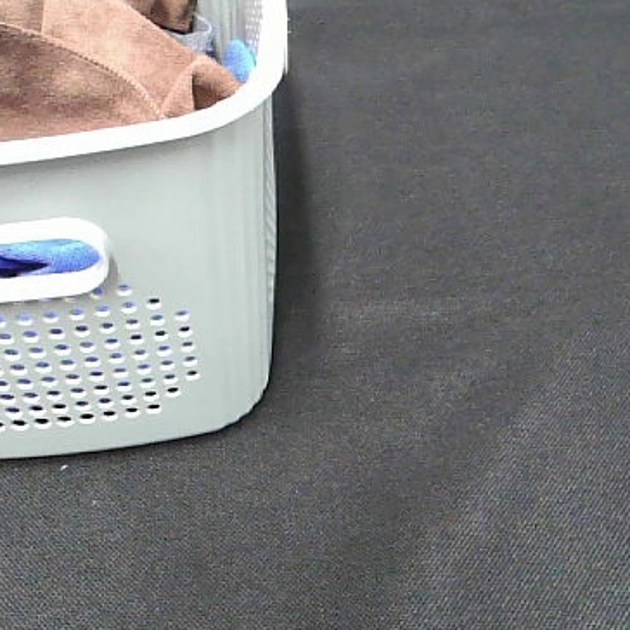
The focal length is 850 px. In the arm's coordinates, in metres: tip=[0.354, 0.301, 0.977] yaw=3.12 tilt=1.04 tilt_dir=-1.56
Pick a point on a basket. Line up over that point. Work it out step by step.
Basket: at (215, 210)
Going straight down, the gripper lands: below the picture
Error right in the picture ≈ -0.034 m
Error up in the picture ≈ 0.191 m
Picture right, in the arm's axes = (cos(yaw), sin(yaw)) = (cos(3.12), sin(3.12)) = (-1.000, 0.022)
Picture up, in the arm's axes = (-sin(yaw), cos(yaw)) = (-0.022, -1.000)
Move = error right × picture right + error up × picture up = -0.034 × (-1.000, 0.022) + 0.191 × (-0.022, -1.000) = (0.030, -0.192) m
Target = tip + move = (0.354, 0.301) + (0.030, -0.192) = (0.384, 0.109) m
Length of the move = √(0.030² + (-0.192)²) = 0.194 m
Lined up already (within 0.02 m)? 0.194 ≥ 0.02, so no
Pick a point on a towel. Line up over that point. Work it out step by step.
Towel: at (42, 71)
Going straight down, the gripper lands: below the picture
Error right in the picture ≈ -0.136 m
Error up in the picture ≈ 0.342 m
Picture right, in the arm's axes = (cos(yaw), sin(yaw)) = (cos(3.12), sin(3.12)) = (-1.000, 0.022)
Picture up, in the arm's axes = (-sin(yaw), cos(yaw)) = (-0.022, -1.000)
Move = error right × picture right + error up × picture up = -0.136 × (-1.000, 0.022) + 0.342 × (-0.022, -1.000) = (0.128, -0.345) m
Target = tip + move = (0.354, 0.301) + (0.128, -0.345) = (0.482, -0.044) m
Length of the move = √(0.128² + (-0.345)²) = 0.368 m
Lined up already (within 0.02 m)? 0.368 ≥ 0.02, so no
